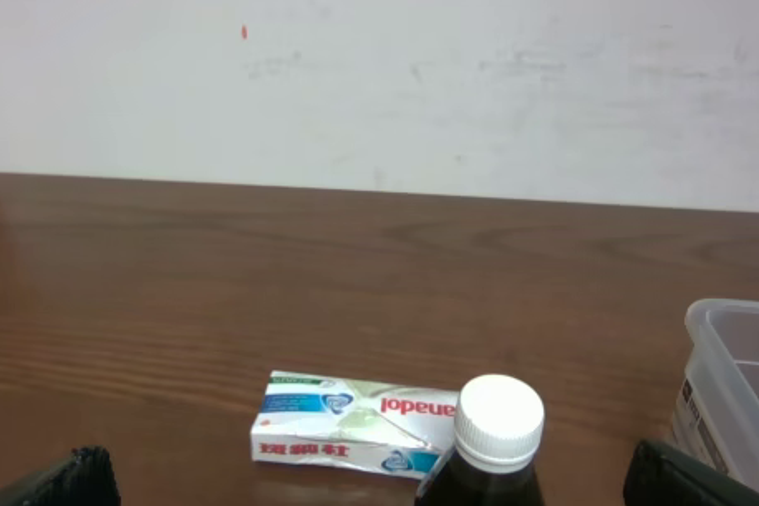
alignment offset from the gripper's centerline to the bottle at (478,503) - Right: 4 centimetres, down: 8 centimetres
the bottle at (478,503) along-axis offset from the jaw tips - 7 centimetres
